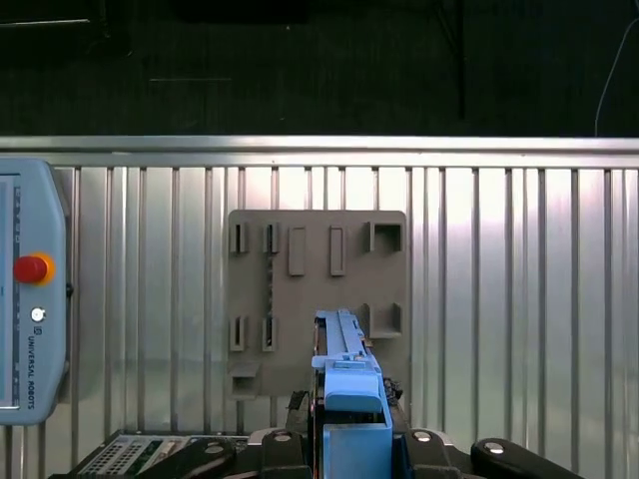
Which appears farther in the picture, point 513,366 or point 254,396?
point 513,366

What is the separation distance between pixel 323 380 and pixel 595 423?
1.596 feet

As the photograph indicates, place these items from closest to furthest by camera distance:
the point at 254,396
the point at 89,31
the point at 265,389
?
the point at 254,396
the point at 265,389
the point at 89,31

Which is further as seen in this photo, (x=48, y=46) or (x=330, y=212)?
(x=48, y=46)

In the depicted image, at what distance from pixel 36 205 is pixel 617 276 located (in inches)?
26.31

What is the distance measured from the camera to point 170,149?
0.47 meters

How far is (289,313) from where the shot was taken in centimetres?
45.9

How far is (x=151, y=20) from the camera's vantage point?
130.1cm

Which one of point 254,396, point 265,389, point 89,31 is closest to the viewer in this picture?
point 254,396

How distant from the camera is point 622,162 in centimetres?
46.6

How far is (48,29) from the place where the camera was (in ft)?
3.82

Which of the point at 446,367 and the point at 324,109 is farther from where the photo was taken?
the point at 324,109

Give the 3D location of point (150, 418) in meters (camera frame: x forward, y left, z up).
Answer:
(0.464, 0.198, -0.205)

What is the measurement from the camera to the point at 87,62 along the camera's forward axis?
1303 mm

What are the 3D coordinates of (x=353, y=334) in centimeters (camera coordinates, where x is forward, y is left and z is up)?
(20.1, -1.8, -4.6)

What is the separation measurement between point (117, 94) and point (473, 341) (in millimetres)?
1340

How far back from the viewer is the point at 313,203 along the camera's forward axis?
18.35 inches

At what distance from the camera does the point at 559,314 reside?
465 millimetres

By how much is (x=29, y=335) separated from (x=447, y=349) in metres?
0.47

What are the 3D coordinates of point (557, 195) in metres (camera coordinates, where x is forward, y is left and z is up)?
(0.467, -0.285, 0.059)

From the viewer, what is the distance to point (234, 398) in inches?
16.71

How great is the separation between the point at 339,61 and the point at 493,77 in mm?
509

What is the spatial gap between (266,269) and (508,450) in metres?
0.37
